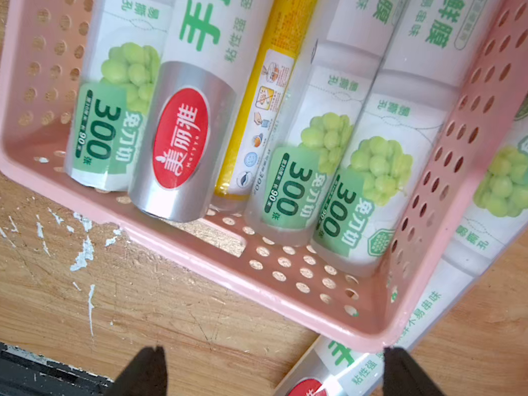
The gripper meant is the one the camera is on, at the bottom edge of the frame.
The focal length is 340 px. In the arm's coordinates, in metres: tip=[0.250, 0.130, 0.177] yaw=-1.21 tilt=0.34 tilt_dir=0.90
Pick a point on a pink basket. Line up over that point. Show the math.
Pink basket: pixel (355, 310)
Going straight down, the gripper lands at: (319, 227)
Error right in the image: about 0.025 m
Error up in the image: about -0.037 m
Image right, in the arm's axes = (cos(yaw), sin(yaw)) = (cos(-1.21), sin(-1.21)) = (0.353, -0.936)
Image up, in the arm's axes = (-sin(yaw), cos(yaw)) = (0.936, 0.353)
Move = error right * image right + error up * image up = 0.025 * (0.353, -0.936) + (-0.037) * (0.936, 0.353) = (-0.026, -0.036) m
Target = tip + move = (0.250, 0.130) + (-0.026, -0.036) = (0.224, 0.094) m
Distance to move = sqrt((-0.026)^2 + (-0.036)^2) = 0.044 m
Lined up before moving (within 0.02 m)? 0.044 >= 0.02, so no
